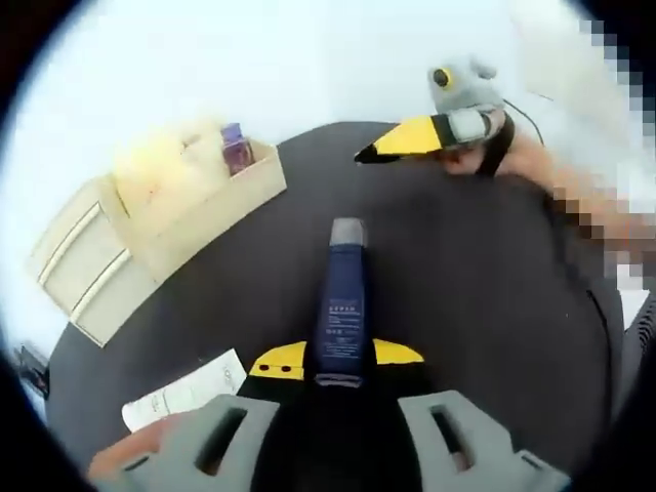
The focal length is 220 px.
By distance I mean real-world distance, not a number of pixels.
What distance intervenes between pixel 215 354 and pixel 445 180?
0.308 meters

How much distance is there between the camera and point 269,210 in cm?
25.5

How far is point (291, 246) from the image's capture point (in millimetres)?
199

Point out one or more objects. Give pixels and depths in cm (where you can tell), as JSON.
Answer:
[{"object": "wooden drawer box", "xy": [162, 224]}, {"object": "small purple bottle", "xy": [236, 149], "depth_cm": 23.5}, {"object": "black desk", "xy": [461, 297], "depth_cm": 13.0}, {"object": "dark blue cosmetic bottle", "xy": [342, 309]}, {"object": "white paper", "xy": [185, 392], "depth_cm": 9.4}]

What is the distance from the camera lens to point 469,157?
0.606 ft

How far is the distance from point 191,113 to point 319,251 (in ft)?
1.252

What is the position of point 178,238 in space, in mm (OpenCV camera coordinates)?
(-167, -9, 194)

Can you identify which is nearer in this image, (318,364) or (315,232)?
(318,364)

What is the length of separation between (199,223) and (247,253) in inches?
2.89

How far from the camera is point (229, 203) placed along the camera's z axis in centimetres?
23.2

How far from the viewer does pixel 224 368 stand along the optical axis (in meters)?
0.116

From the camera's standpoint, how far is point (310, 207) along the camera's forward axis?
0.800ft

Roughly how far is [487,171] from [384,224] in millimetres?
140

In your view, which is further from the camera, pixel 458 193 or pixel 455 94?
pixel 458 193

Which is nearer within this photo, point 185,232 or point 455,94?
point 455,94

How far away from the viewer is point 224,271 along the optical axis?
0.622 ft

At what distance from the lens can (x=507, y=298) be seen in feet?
0.385

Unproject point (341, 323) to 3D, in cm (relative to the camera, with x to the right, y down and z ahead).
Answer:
(0.5, 4.0, 10.8)
